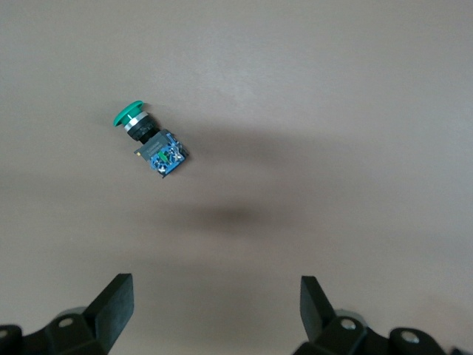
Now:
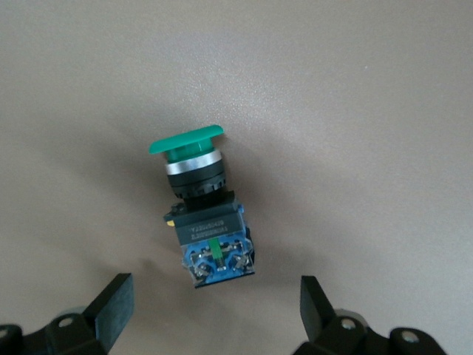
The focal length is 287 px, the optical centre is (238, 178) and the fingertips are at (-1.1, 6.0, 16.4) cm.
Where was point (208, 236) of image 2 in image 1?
[156, 151]
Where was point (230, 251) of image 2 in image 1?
[169, 154]
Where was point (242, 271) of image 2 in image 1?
[178, 161]
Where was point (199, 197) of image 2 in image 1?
[144, 136]
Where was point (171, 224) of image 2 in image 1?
[138, 154]
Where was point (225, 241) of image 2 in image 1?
[164, 151]
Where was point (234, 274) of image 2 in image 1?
[176, 164]
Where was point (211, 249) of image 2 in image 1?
[160, 157]
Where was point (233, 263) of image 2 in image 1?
[173, 159]
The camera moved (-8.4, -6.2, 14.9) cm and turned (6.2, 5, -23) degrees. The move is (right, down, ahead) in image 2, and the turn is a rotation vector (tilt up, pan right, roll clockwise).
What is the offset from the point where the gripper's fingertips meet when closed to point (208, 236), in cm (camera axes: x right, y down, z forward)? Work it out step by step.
Same point in image 1: (156, 151)
Lens distortion: small
With the camera's turn undone = (156, 151) rotated by (-6.2, -5, 23) degrees = (141, 146)
Disparity in y = 146 - 236 = -90 px
Pixels from centre = 146 - 178 = -32 px
Depth = (focal length * move down - pixels from centre * move ahead) / disparity = (287 * (-6.2) - (-32) * 14.9) / (-90) = (-1779.4 - (-476.8)) / (-90) = -1302.6 / (-90) = 14.5 cm
Right of the camera = (x - centre x) * depth / focal length = (208 - 238) * 14.5 / 287 = -1.5 cm
Down from the camera = (y - centre y) * depth / focal length = (236 - 178) * 14.5 / 287 = 2.9 cm
Offset = (right, down, depth) - fingertips = (-1.5, 2.9, 14.5) - (-1.1, 6.0, 16.4) = (-0.4, -3.1, -1.9) cm
Between the fingers? no
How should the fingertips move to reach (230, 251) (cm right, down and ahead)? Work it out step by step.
Same point in image 1: (169, 154)
Lens distortion: small
With the camera's turn undone = (169, 154) rotated by (-6.2, -5, 23) degrees = (152, 154)
Disparity in y = 154 - 251 = -97 px
Pixels from centre = 154 - 178 = -24 px
Depth = (focal length * move down - pixels from centre * move ahead) / disparity = (287 * (-6.2) - (-24) * 14.9) / (-97) = (-1779.4 - (-357.6)) / (-97) = -1421.8 / (-97) = 14.7 cm
Right of the camera = (x - centre x) * depth / focal length = (230 - 238) * 14.7 / 287 = -0.4 cm
Down from the camera = (y - centre y) * depth / focal length = (251 - 178) * 14.7 / 287 = 3.7 cm
Offset = (right, down, depth) - fingertips = (-0.4, 3.7, 14.7) - (-1.1, 6.0, 16.4) = (0.7, -2.3, -1.7) cm
Between the fingers? no
